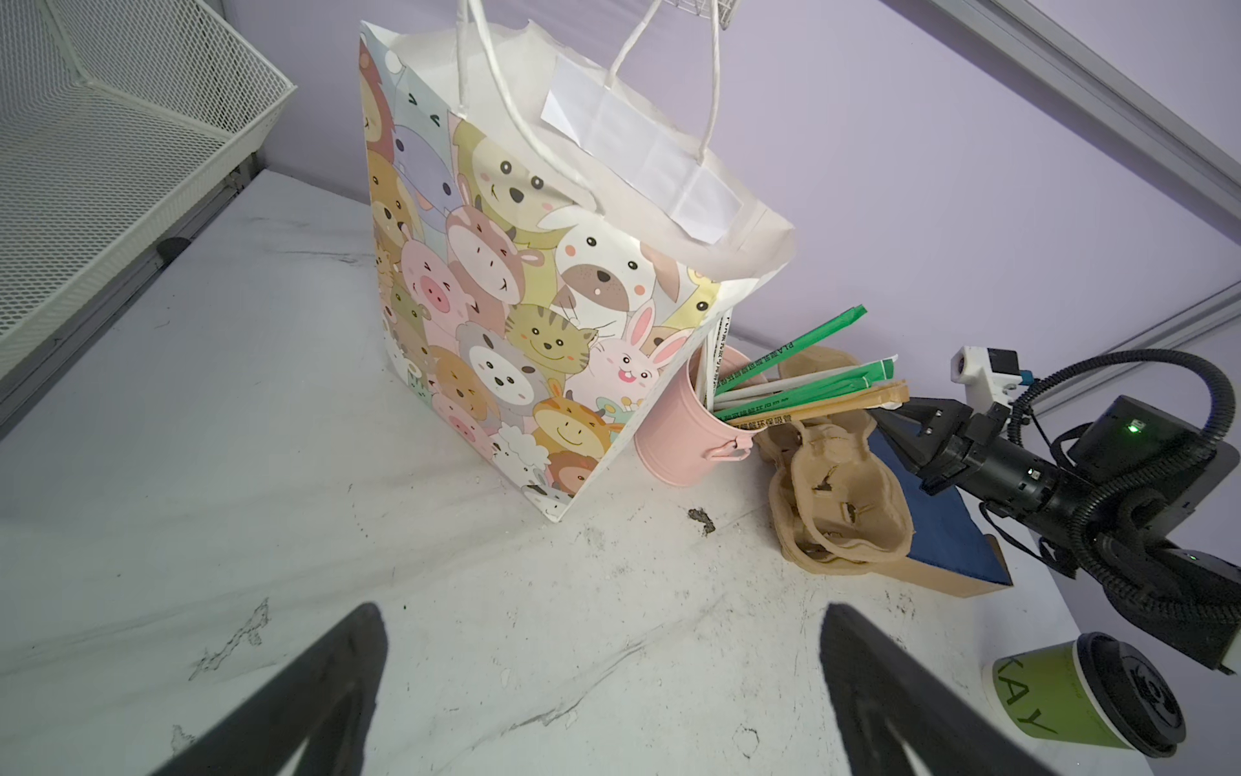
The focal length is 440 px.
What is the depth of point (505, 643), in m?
0.326
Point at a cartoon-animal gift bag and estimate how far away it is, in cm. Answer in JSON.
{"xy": [571, 238], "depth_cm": 19.9}
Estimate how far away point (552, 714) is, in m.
0.314
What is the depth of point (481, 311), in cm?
25.9
